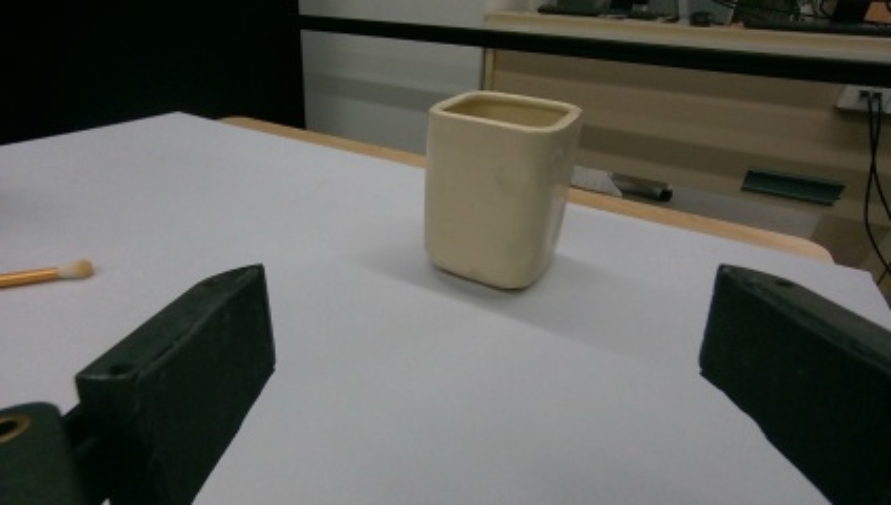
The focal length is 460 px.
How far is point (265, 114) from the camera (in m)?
1.62
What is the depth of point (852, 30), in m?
1.14
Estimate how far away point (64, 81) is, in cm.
121.8
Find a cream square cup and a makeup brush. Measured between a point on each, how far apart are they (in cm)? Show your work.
Cream square cup: pixel (503, 137), depth ≈ 24.5 cm
Makeup brush: pixel (76, 270), depth ≈ 28.4 cm
Difference across the image ≈ 27.3 cm
Depth difference = 28.4 - 24.5 = 3.9 cm
Straight-line distance = √(difference across the image² + depth difference²) = √(27.3² + 3.9²) = 27.6 cm
